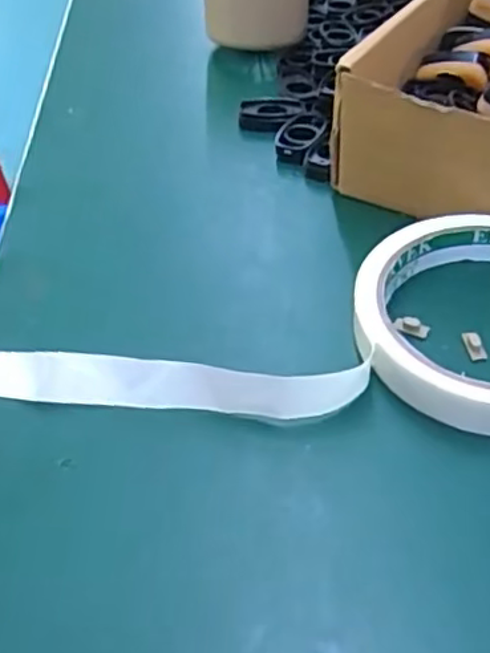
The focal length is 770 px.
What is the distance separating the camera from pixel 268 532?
0.681ft

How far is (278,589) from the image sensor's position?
196 mm

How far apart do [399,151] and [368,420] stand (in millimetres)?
109

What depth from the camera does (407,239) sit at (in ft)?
0.89

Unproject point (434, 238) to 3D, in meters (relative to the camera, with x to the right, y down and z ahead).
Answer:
(0.069, -0.032, 0.274)

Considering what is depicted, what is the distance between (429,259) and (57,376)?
135 mm

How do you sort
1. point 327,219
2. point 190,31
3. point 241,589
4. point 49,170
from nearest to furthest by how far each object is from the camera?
point 241,589
point 327,219
point 49,170
point 190,31

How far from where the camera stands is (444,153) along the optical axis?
273 mm

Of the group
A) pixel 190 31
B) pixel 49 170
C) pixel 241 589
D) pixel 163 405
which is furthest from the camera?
pixel 190 31

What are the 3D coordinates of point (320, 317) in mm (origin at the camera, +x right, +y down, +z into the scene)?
(26, -3, 264)

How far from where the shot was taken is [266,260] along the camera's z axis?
29.0 cm

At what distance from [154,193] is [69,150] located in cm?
5.1

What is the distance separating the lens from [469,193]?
0.28 metres

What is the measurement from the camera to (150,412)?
24.1 centimetres

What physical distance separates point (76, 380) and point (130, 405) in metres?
0.02

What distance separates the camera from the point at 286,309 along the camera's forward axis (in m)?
0.27

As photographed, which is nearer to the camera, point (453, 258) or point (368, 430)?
point (368, 430)

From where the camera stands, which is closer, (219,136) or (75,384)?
(75,384)

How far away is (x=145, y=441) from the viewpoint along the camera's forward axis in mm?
235

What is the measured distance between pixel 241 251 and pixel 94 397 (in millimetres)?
86

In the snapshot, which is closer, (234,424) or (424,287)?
(234,424)

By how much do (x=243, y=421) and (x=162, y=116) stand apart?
19.7 centimetres

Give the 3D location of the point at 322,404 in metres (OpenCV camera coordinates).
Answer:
(0.024, 0.023, 0.232)
